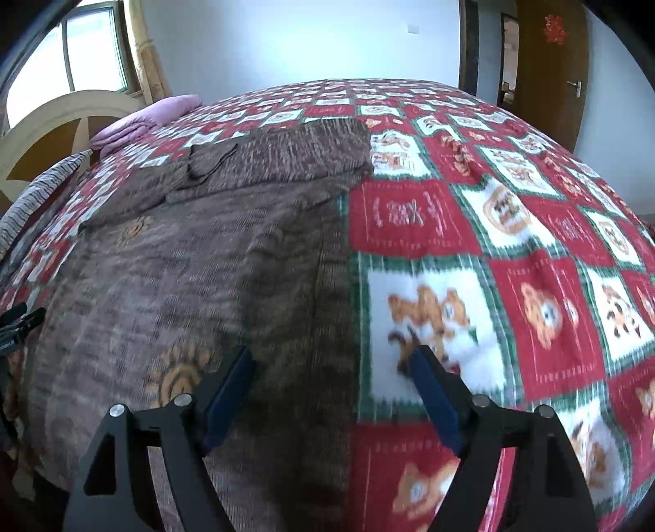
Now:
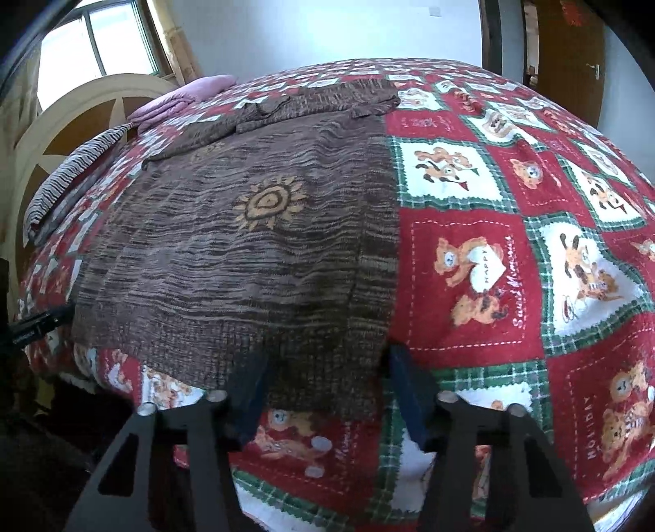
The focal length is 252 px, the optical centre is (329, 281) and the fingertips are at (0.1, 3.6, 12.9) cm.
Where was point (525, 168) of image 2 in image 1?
[539, 306]
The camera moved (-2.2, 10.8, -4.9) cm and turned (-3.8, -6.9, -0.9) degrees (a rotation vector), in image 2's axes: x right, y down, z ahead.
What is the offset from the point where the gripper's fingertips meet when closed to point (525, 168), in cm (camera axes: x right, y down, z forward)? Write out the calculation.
Match in image 1: (539, 306)
Lens distortion: too large to triangulate
Depth by eye ~ 15.3 cm
Right of the camera ~ 17.1 cm
Down from the camera ~ -9.9 cm
Offset = (right, down, depth) - fingertips = (17.1, -9.9, 15.3) - (0.1, 3.6, 12.9) = (17.0, -13.5, 2.4) cm
Between the fingers? no
